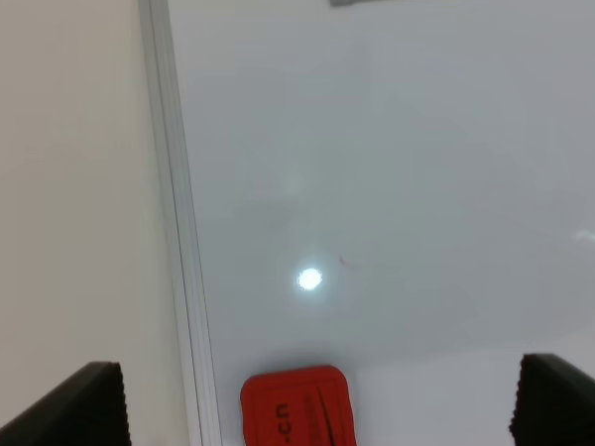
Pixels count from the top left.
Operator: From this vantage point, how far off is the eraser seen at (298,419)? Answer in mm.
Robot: Somewhere near 306 millimetres.
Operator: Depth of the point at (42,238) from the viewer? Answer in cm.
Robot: 33.3 centimetres from the camera.
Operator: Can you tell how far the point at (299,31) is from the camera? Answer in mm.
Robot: Around 369 millimetres.
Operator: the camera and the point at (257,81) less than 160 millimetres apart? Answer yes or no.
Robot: no
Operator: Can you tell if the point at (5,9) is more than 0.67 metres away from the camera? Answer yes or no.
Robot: no
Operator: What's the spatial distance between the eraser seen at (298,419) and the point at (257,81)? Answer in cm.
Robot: The distance is about 19.4 centimetres.
